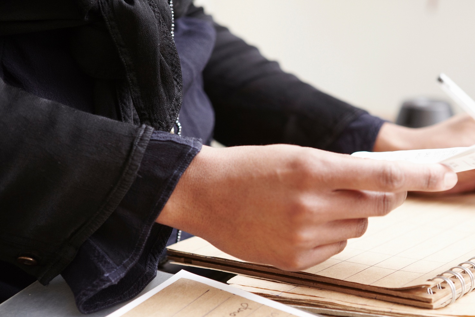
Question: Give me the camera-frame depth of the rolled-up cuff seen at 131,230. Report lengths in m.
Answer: 0.403 metres, roughly.

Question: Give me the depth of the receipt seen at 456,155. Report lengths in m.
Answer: 0.389 metres, roughly.

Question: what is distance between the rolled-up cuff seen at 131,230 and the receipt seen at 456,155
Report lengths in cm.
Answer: Just about 18.2 centimetres.

